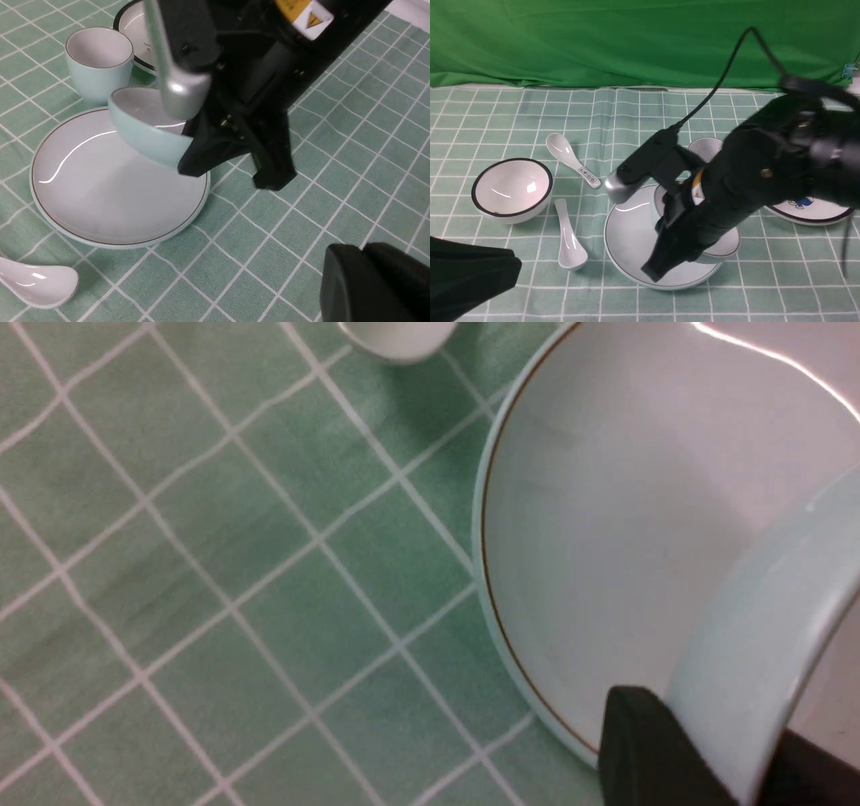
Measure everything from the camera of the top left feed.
What distance is the pale blue bowl at (x=144, y=129) from the camera at?
Answer:
Approximately 309 millimetres.
How far does the spot at (x=299, y=264) lie from the point of view of this shot?
Answer:
I'd estimate 427 millimetres.
At what distance from the camera does the spot at (x=226, y=318) appear?
Answer:
Depth: 379 millimetres.
Say the depth of the spot at (x=398, y=162).
Answer:
544 millimetres.
Is the camera more than 45 millimetres away from the spot at (x=356, y=259)? Reply YES or NO.
Answer:
YES
What's the distance from my viewpoint to the spot at (x=117, y=227)?
Answer:
Somewhere near 402 millimetres.
From this vantage point, how far off is the spot at (x=200, y=17)?
Answer:
I'd say 217 millimetres.
